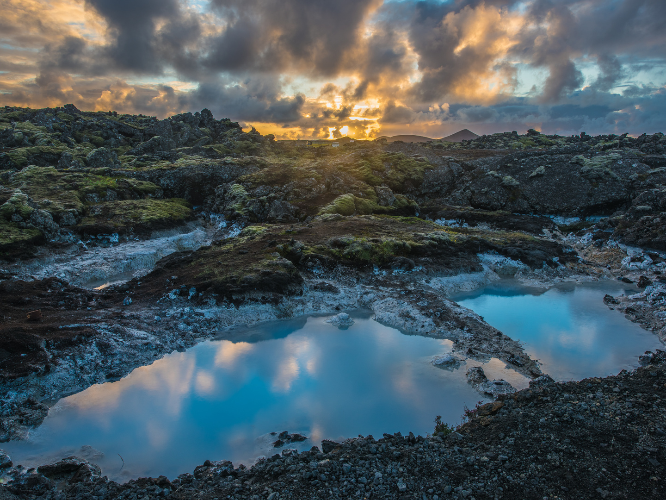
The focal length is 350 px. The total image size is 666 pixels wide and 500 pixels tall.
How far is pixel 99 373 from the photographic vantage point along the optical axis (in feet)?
66.7

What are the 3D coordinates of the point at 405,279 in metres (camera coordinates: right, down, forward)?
(7.07, 2.90, 35.32)

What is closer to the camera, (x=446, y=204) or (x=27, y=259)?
(x=27, y=259)

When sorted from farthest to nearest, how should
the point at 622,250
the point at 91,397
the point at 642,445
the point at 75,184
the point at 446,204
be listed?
the point at 446,204, the point at 75,184, the point at 622,250, the point at 91,397, the point at 642,445

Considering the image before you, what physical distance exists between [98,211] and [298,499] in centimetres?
5123

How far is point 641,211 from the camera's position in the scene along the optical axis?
1952 inches

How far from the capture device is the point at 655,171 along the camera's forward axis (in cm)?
6271

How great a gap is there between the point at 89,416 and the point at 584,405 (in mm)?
23085

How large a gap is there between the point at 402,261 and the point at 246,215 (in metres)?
29.8

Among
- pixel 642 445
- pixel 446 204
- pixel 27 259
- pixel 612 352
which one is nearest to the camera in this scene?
pixel 642 445

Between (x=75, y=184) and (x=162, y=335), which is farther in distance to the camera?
(x=75, y=184)

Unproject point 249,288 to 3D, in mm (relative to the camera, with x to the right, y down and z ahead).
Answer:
(-6932, 3202, 29061)

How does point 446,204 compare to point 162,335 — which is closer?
point 162,335

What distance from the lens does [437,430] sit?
51.0ft

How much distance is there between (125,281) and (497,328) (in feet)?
113

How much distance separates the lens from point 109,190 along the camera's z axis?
55.6 meters

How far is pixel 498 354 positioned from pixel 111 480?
21.9m

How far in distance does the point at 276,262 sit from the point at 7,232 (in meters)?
29.8

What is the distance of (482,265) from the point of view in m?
39.2

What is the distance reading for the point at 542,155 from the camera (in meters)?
78.9

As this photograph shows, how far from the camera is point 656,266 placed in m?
38.2

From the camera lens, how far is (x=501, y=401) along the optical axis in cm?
1724

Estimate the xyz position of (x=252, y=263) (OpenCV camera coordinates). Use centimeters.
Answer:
(-767, 125, 3325)
